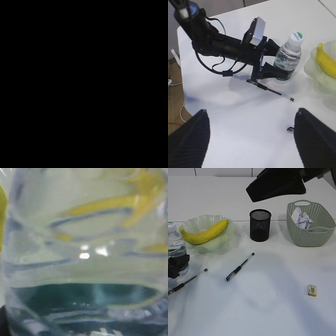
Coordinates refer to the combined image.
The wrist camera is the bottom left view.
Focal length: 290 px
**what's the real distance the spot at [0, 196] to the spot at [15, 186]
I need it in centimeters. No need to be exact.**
~15 centimeters.

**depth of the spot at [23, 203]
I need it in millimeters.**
~295 millimeters.

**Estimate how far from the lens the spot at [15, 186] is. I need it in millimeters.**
~307 millimeters.

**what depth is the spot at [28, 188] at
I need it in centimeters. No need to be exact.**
~31 centimeters.

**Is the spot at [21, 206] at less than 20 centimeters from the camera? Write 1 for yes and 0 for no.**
0

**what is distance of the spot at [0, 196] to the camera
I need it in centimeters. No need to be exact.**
~17 centimeters.

